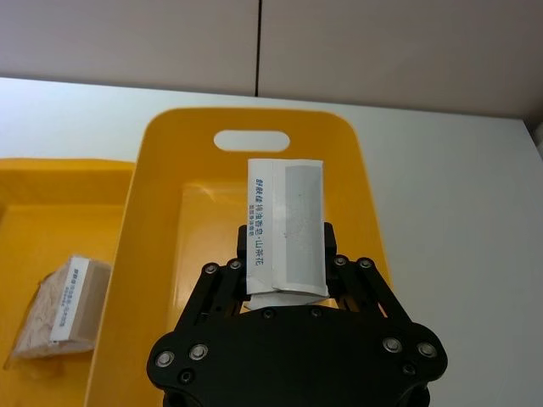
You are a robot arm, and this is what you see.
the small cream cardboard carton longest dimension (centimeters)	6.1
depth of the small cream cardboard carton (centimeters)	15.2
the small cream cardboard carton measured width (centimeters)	3.5
